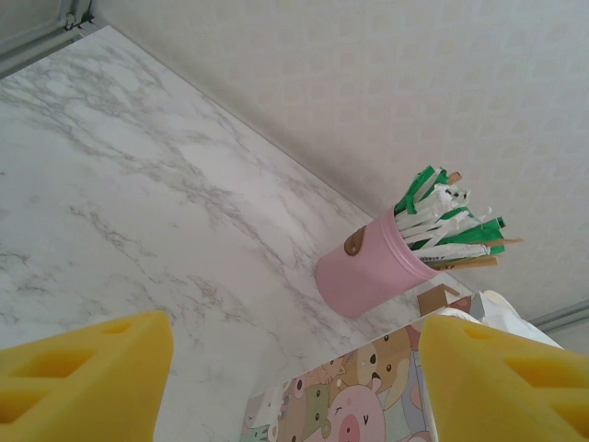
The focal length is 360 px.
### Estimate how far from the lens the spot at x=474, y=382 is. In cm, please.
6.8

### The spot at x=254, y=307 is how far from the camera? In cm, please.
44.0

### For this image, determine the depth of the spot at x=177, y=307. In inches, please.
14.9

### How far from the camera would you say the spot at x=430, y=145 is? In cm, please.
63.5

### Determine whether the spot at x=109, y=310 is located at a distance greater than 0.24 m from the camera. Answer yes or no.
Yes.

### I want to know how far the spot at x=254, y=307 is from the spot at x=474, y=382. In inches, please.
15.3

